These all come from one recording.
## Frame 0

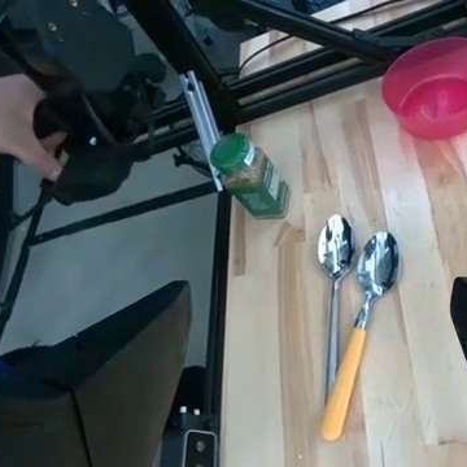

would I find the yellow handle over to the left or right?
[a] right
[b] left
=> a
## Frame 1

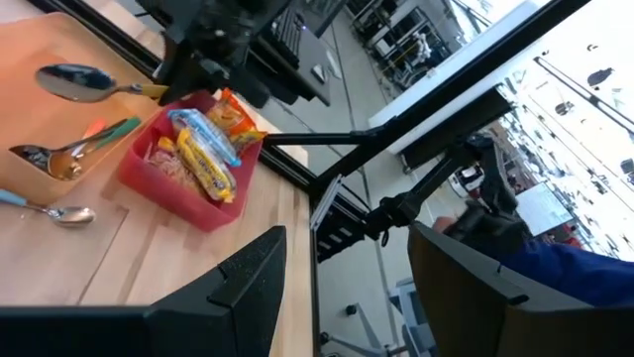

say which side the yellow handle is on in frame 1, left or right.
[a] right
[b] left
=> b
